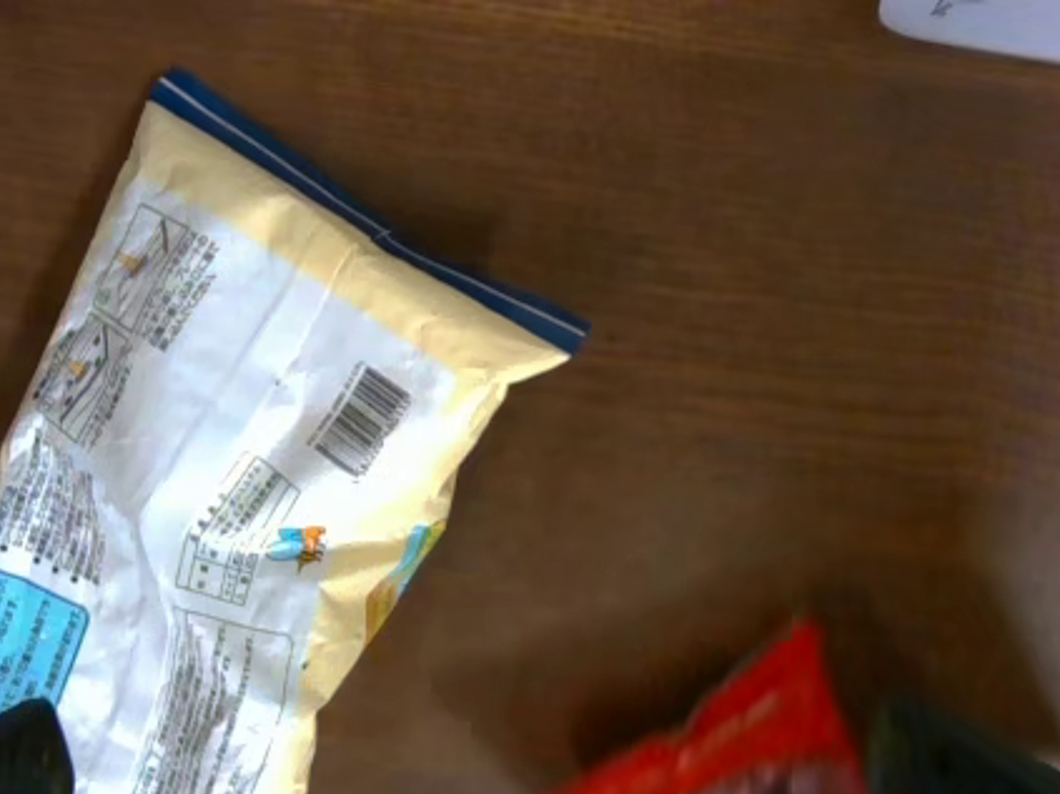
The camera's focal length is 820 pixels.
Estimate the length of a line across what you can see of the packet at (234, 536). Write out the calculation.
Physical span ≈ 11.7 cm
Endpoints: (16, 418), (382, 617)
Span in pixels = √((382 − 16)² + (617 − 418)²) = 417 px
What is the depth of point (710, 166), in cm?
22.7
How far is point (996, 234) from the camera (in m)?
0.226
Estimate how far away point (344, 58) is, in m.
0.227
